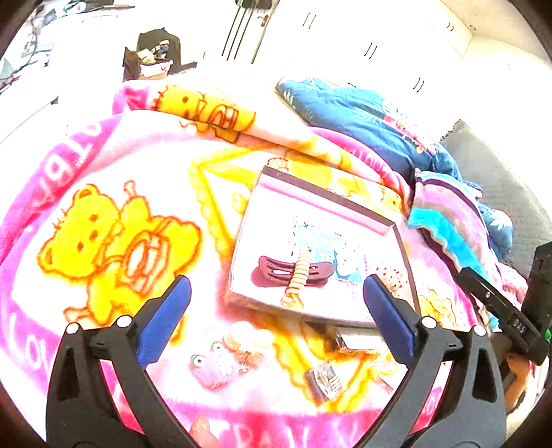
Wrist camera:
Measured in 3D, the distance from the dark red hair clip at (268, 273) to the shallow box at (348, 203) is 23 centimeters.
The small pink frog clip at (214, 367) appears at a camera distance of 14 centimeters.
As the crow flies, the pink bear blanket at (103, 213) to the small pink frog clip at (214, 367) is 23 centimeters.
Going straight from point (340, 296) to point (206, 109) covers 41 centimeters.
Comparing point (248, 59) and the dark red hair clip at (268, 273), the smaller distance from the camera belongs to the dark red hair clip at (268, 273).
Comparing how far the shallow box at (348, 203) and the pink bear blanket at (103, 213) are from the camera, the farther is the shallow box.
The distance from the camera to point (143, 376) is 4 centimeters.
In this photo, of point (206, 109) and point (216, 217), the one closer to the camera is point (216, 217).
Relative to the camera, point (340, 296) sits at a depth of 28 centimeters.
